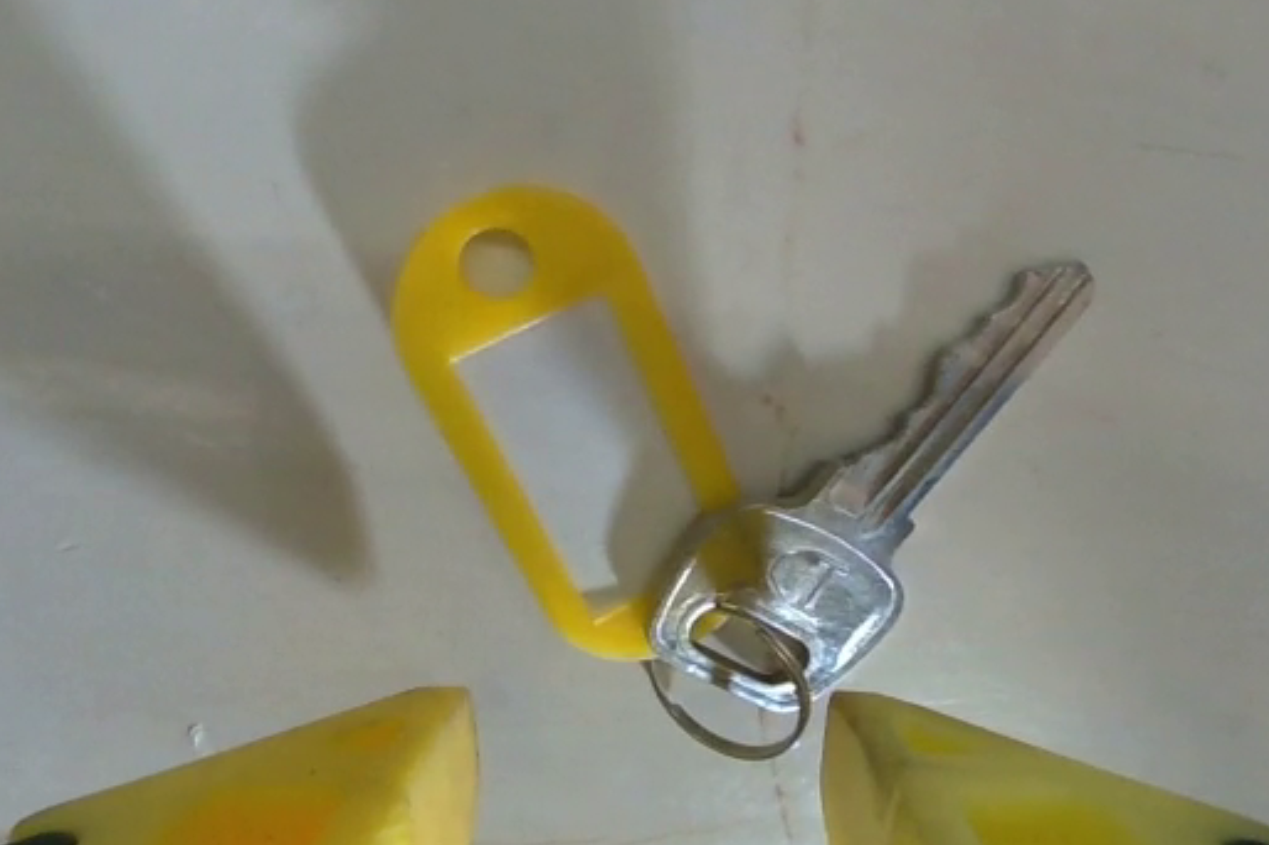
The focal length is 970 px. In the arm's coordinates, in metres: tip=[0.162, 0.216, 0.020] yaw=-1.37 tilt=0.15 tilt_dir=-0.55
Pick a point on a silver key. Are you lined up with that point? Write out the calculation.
Silver key: at (798, 564)
Going straight down, the gripper lands at: (647, 682)
Gap right in the image ≈ 0.014 m
Gap up in the image ≈ 0.015 m
Image right, in the arm's axes = (cos(yaw), sin(yaw)) = (cos(-1.37), sin(-1.37)) = (0.199, -0.980)
Image up, in the arm's axes = (-sin(yaw), cos(yaw)) = (0.980, 0.199)
Move = gap right × image right + gap up × image up = 0.014 × (0.199, -0.980) + 0.015 × (0.980, 0.199) = (0.017, -0.011) m
New position = tip + move = (0.162, 0.216) + (0.017, -0.011) = (0.179, 0.205) m
Distance to move = √(0.017² + (-0.011)²) = 0.02025 m
Lined up (within 0.02 m)? 0.02025 ≥ 0.02, so no
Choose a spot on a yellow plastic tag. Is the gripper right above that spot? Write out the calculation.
Yellow plastic tag: at (583, 260)
Going straight down, the gripper lands at: (647, 682)
Gap right in the image ≈ -0.006 m
Gap up in the image ≈ 0.045 m
Image right, in the arm's axes = (cos(yaw), sin(yaw)) = (cos(-1.37), sin(-1.37)) = (0.199, -0.980)
Image up, in the arm's axes = (-sin(yaw), cos(yaw)) = (0.980, 0.199)
Move = gap right × image right + gap up × image up = -0.006 × (0.199, -0.980) + 0.045 × (0.980, 0.199) = (0.043, 0.015) m
New position = tip + move = (0.162, 0.216) + (0.043, 0.015) = (0.205, 0.231) m
Distance to move = √(0.043² + 0.015²) = 0.046 m
Lined up (within 0.02 m)? 0.046 ≥ 0.02, so no
